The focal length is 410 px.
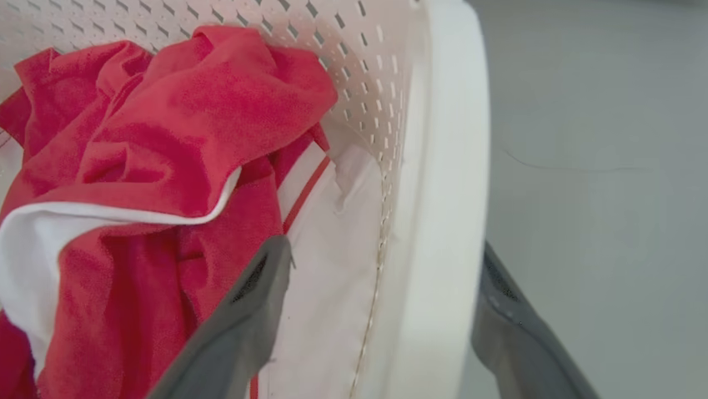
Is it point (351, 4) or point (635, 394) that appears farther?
point (635, 394)

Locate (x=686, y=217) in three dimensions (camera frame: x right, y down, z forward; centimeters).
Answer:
(15.2, 0.8, 18.1)

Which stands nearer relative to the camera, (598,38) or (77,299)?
(77,299)

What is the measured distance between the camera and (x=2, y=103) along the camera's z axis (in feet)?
0.781

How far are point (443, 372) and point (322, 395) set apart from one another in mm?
140

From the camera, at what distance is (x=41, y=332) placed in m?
0.141

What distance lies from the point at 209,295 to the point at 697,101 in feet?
0.762

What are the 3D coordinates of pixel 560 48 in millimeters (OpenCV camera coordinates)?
(104, -76, 199)

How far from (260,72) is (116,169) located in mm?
61

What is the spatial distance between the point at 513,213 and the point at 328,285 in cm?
9.3

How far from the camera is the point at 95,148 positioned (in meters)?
0.141

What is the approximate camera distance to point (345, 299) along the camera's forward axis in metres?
0.181

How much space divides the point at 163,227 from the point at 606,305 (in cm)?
18.7

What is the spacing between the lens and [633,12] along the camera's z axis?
0.638ft

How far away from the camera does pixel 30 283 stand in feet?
0.448

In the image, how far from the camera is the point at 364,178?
7.51 inches

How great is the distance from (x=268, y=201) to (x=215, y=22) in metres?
0.077

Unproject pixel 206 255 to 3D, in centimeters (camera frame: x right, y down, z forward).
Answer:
(-5.2, 2.0, 14.7)

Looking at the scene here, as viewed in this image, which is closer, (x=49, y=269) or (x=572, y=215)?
(x=49, y=269)

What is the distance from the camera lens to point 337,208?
0.184m

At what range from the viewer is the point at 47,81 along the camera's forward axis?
0.727ft
